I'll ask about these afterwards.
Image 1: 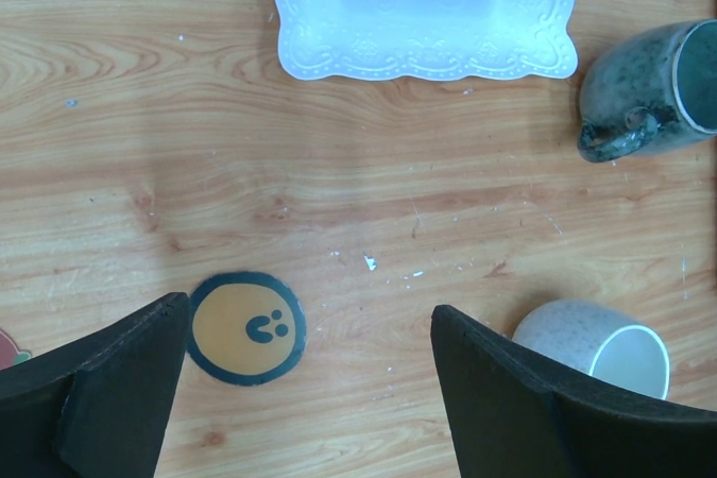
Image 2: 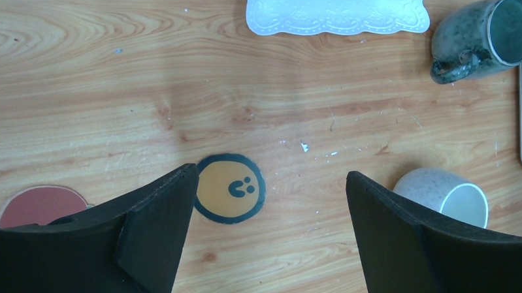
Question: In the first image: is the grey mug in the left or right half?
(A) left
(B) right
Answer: B

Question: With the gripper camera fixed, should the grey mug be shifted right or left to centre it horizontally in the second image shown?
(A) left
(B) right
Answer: A

